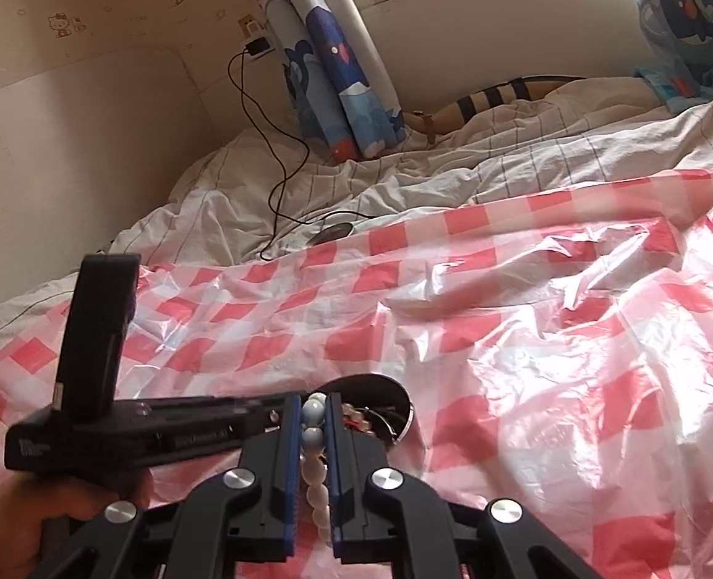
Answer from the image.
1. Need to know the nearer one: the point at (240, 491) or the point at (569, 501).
The nearer one is the point at (240, 491).
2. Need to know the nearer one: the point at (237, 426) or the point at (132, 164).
The nearer one is the point at (237, 426).
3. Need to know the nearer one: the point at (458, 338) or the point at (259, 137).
The nearer one is the point at (458, 338).
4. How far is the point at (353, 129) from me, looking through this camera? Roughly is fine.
0.82m or so.
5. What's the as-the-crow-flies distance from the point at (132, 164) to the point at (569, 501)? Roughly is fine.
That's roughly 1.10m.
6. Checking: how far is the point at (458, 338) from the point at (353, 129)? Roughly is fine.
Somewhere around 0.64m.
